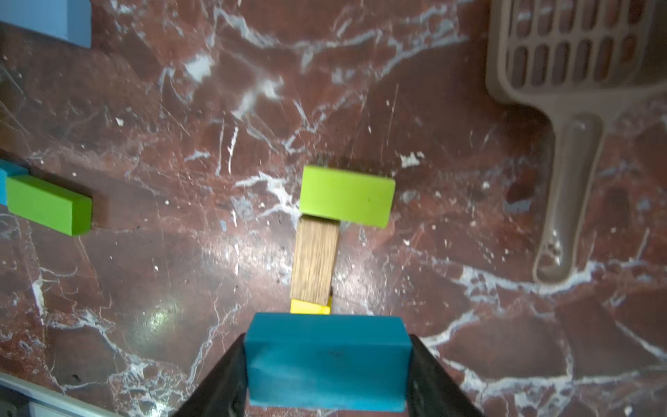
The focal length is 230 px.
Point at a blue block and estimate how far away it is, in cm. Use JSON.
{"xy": [334, 362], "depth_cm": 8.4}
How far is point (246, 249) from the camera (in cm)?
19.0
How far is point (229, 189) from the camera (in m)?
0.181
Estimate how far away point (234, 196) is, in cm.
18.1
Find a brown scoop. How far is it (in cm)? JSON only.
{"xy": [577, 55], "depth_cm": 13.4}
